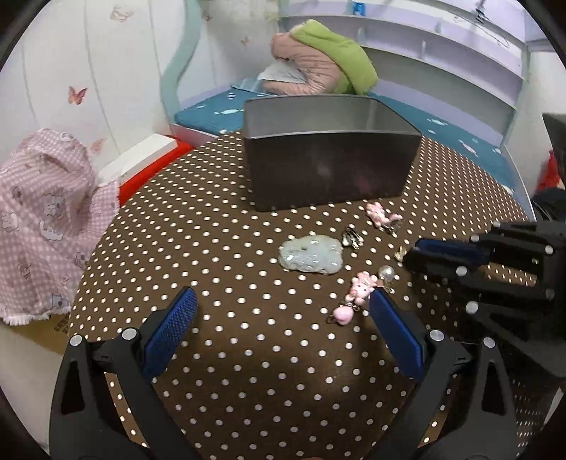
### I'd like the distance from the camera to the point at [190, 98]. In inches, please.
The depth is 45.9 in.

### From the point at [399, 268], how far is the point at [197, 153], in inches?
About 10.2 in.

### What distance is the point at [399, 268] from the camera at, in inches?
I'd estimate 5.5 in.

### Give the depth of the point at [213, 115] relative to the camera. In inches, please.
Somewhere near 41.3 in.

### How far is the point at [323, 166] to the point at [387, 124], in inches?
Just about 4.1 in.

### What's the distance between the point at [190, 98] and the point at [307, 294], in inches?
Looks like 59.6 in.

